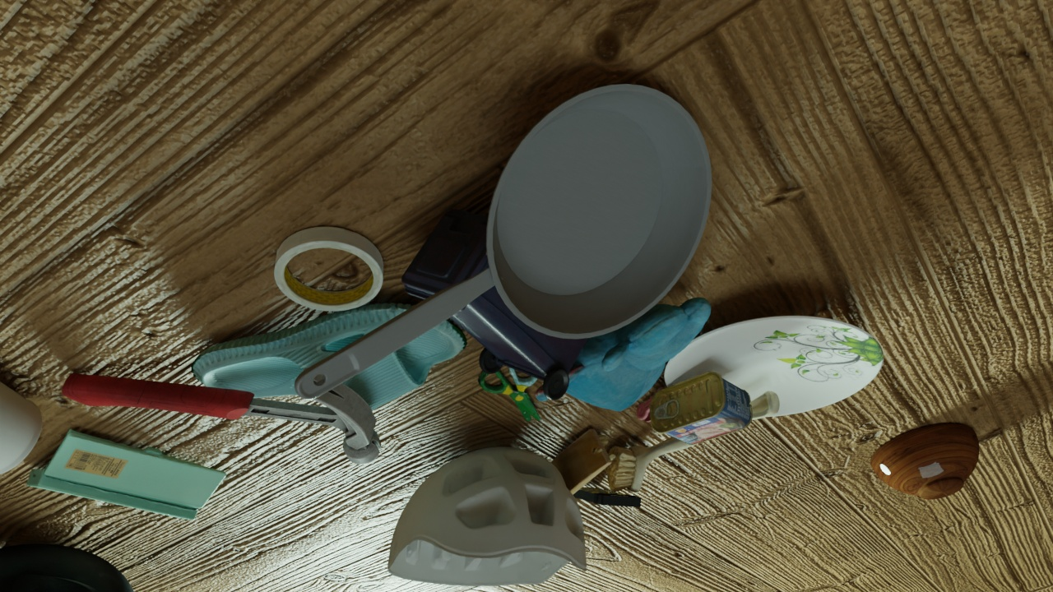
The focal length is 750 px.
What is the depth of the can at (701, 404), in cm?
85.0
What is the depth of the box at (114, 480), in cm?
90.6
